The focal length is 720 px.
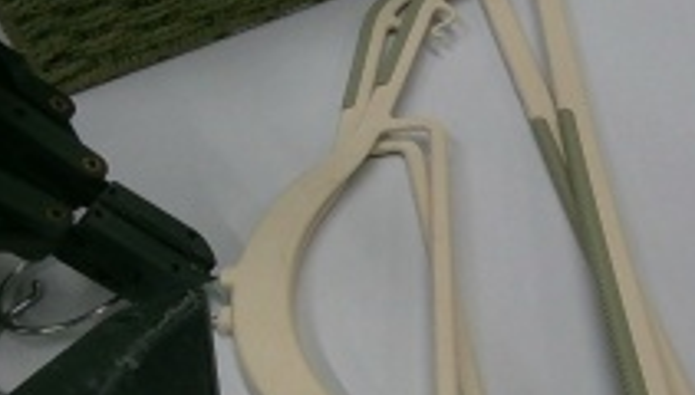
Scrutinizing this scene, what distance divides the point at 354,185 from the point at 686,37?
0.169 meters

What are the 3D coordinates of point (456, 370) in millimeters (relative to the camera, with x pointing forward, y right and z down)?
(205, 32, 51)

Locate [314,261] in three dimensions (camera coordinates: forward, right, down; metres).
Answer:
(0.249, -0.010, 0.022)

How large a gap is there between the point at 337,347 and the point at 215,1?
0.203 meters

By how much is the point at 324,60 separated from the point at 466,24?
7.0 centimetres

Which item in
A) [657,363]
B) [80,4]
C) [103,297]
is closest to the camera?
[657,363]

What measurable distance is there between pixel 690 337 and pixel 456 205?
9.5 centimetres

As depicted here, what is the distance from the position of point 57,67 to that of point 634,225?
25.7 cm

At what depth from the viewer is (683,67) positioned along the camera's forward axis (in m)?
0.297

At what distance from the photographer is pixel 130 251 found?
229 millimetres

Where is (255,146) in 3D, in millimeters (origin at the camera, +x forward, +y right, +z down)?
(303, -35, -20)

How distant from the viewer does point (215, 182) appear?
0.291m

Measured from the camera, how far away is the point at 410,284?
0.234 m

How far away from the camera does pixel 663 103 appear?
0.922 feet

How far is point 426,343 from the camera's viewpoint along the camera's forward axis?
0.705ft

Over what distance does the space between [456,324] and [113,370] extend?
156mm

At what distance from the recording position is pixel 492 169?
0.882 ft

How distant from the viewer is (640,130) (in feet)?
0.889

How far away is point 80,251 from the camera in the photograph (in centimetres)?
23.0

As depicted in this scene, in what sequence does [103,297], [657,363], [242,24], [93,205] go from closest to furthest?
[657,363], [93,205], [103,297], [242,24]

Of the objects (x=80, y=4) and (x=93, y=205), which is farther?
(x=80, y=4)

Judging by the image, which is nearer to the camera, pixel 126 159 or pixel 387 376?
pixel 387 376

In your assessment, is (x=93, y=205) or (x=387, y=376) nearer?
(x=387, y=376)
